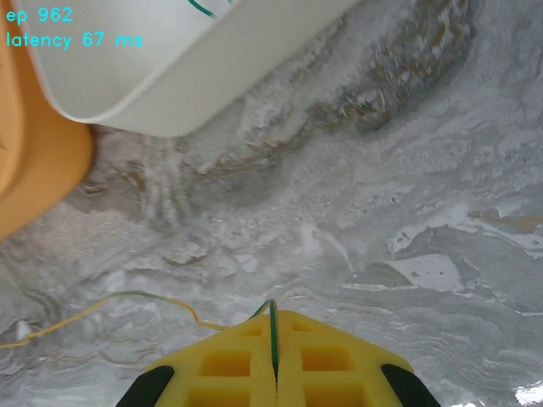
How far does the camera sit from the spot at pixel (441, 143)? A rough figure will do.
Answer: 18 centimetres.
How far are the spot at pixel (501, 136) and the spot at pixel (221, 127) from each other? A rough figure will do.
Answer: 17 centimetres.
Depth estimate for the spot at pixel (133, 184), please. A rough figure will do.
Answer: 27 centimetres.
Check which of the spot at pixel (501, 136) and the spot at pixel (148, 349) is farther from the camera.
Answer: The spot at pixel (148, 349).
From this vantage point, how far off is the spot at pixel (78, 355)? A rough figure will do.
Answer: 28 centimetres.
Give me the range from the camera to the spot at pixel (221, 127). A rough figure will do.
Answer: 24 centimetres.
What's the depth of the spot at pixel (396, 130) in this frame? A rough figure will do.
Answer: 19 centimetres.
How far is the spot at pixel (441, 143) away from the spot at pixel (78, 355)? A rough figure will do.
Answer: 32 centimetres.
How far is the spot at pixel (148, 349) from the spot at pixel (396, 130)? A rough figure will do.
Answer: 24 centimetres.
